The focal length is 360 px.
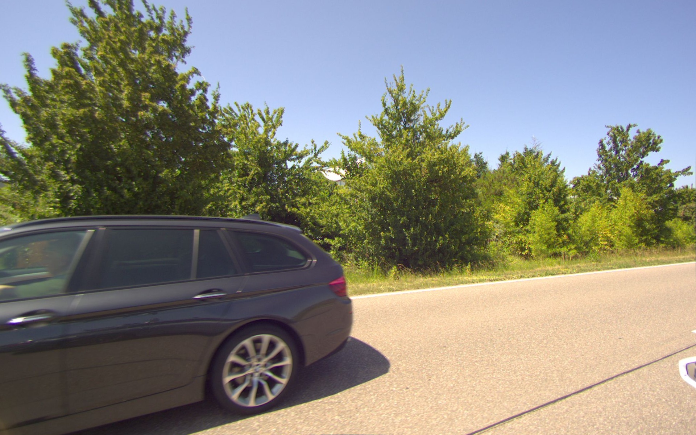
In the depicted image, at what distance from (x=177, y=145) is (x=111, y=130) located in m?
1.87

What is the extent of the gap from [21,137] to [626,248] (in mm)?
24396

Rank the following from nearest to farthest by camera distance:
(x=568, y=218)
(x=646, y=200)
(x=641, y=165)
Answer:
(x=568, y=218)
(x=641, y=165)
(x=646, y=200)

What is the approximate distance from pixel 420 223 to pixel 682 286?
7.07 metres

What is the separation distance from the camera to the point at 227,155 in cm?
1018

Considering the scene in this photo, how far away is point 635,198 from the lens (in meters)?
22.2

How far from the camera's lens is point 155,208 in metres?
9.01

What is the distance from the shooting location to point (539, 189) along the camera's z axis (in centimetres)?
1888

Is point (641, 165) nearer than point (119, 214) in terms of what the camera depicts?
No

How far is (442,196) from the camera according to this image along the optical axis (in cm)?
1349

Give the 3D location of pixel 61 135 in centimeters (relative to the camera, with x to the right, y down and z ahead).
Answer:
(-618, -174, 763)

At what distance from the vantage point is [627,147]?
2429 centimetres

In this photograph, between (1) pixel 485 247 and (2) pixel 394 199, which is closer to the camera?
(2) pixel 394 199

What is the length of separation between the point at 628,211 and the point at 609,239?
2.11 metres

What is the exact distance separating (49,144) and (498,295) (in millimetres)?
10018

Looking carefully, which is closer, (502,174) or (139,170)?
(139,170)

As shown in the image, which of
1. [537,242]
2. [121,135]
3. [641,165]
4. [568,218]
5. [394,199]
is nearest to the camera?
[121,135]

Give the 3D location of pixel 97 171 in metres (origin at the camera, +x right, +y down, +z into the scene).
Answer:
(-6.22, -1.14, 8.76)

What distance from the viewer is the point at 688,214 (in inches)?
1135

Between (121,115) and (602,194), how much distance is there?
28736 mm

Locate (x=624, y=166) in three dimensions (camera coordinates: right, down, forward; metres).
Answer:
(19.15, -3.61, 24.98)

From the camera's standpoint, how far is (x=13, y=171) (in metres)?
8.39

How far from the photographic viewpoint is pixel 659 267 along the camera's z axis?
12.0 meters
